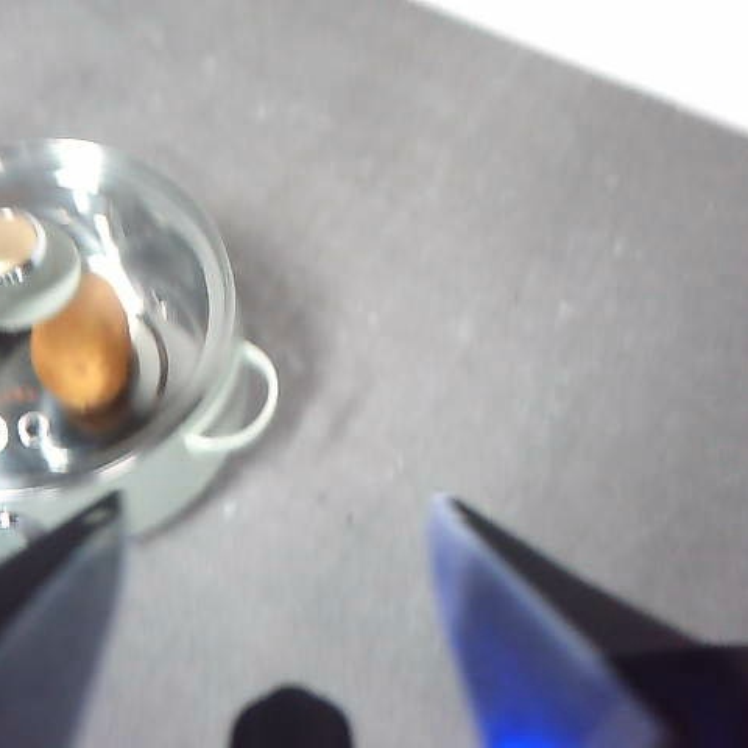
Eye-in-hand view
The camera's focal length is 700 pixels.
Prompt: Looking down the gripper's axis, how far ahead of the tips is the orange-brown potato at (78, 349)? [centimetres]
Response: 30.6 centimetres

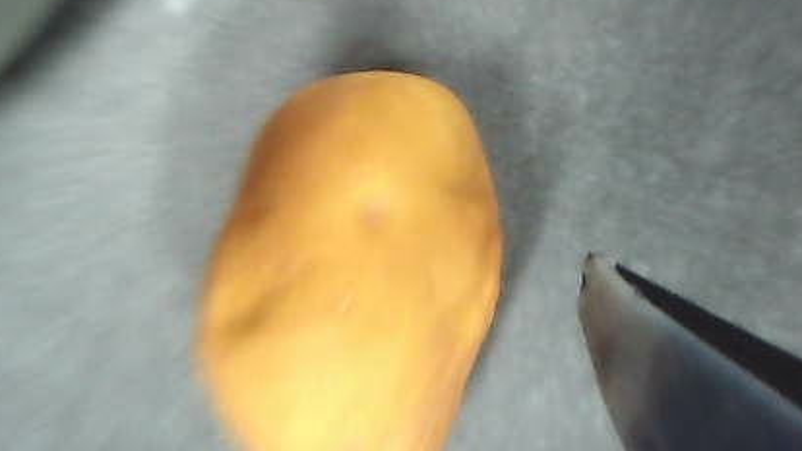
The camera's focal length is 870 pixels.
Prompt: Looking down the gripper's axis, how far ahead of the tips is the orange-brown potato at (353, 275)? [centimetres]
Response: 3.1 centimetres

